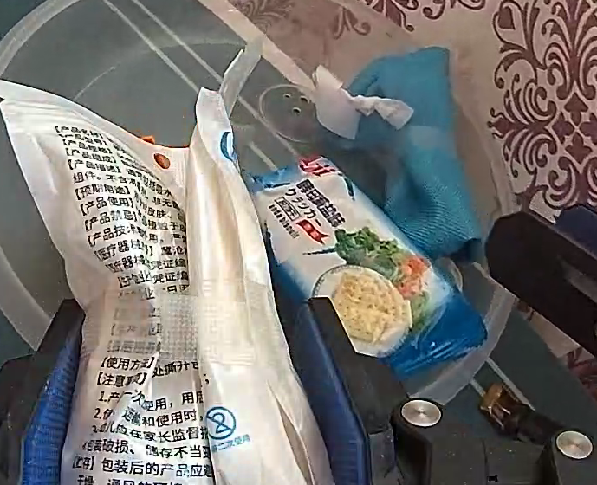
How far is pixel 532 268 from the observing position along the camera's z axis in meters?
0.117

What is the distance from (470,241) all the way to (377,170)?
5.6 centimetres

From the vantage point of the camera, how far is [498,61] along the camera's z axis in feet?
0.756

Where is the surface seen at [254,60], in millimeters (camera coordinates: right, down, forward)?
(-21, -92, 259)

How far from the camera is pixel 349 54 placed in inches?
10.57

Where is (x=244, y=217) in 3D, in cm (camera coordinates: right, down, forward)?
(-1.1, -0.5, 10.8)

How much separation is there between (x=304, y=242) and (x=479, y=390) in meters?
0.105

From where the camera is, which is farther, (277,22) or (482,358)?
(277,22)

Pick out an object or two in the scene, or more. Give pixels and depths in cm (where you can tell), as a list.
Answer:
- rolled teal cloth (422,163): 20.9 cm
- clear plastic bowl (22,301)
- blue cracker packet (361,264): 17.3 cm

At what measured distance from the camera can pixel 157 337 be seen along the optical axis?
92 millimetres

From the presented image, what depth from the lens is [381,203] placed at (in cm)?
22.5

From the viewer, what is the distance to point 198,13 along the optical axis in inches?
9.88

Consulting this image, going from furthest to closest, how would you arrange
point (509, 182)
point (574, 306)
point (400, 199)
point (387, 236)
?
point (509, 182) → point (400, 199) → point (387, 236) → point (574, 306)

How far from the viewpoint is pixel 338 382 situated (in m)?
0.092

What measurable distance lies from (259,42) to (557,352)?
0.745 feet

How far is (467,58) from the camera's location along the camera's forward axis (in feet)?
0.811

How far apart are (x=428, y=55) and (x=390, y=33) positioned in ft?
0.107

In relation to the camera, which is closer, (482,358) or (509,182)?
(482,358)
